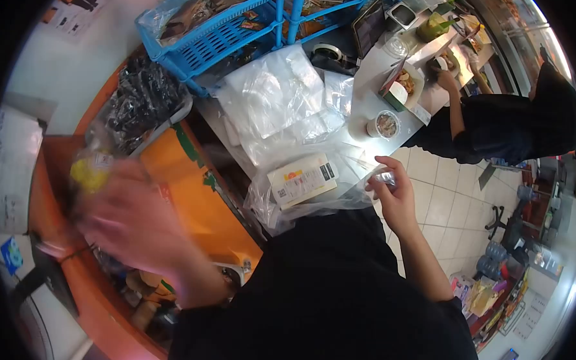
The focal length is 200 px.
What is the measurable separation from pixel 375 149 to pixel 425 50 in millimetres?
594

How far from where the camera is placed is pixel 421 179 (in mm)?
1555

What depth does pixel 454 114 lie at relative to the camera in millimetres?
522

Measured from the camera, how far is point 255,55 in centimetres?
55.7

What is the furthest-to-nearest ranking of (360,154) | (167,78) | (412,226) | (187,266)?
(360,154) → (167,78) → (412,226) → (187,266)

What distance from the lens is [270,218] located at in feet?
1.214

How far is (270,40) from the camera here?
50.9 cm

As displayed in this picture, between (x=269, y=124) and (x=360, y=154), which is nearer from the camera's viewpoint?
(x=269, y=124)

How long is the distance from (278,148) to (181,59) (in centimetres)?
39.9

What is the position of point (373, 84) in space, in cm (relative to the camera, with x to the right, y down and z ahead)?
(30.4, -35.0, 61.1)

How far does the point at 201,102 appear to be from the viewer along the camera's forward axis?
0.577 metres

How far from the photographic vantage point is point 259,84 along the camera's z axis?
482mm

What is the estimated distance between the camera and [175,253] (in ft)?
0.649

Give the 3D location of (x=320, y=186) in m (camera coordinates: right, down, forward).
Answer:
(0.093, 0.018, 0.565)

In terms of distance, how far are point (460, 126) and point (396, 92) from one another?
0.967 feet

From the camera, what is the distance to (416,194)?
159.1 centimetres

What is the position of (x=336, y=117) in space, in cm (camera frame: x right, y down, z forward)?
(14.8, -19.4, 57.9)

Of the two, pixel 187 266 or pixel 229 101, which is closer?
pixel 187 266

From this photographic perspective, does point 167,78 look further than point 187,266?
Yes

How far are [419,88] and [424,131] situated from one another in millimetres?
297

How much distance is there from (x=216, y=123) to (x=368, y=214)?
531 millimetres

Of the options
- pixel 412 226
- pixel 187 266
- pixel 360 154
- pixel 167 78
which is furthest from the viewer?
pixel 360 154

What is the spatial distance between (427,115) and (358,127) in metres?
0.336
